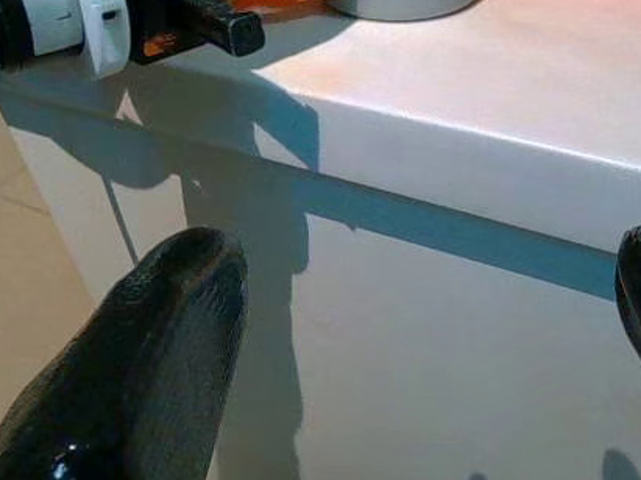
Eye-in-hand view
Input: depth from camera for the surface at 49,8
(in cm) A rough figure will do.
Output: approx. 17 cm
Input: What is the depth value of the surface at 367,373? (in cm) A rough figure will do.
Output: approx. 33 cm
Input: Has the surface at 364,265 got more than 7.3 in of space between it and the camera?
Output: yes
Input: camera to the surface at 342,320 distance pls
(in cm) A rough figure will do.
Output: approx. 31 cm
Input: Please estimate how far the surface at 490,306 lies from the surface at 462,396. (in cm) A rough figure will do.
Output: approx. 7 cm
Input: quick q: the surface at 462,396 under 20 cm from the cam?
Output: no
